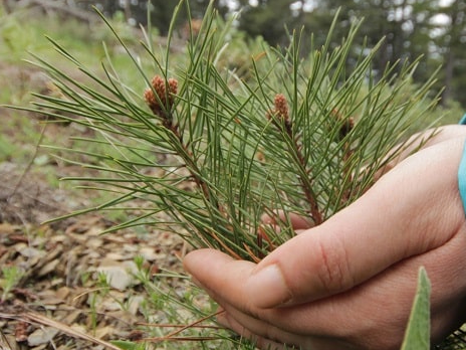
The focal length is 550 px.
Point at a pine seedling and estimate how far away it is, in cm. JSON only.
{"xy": [234, 130], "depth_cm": 31.3}
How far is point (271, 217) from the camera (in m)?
0.33
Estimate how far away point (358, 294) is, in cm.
26.1
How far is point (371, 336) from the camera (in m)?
0.26
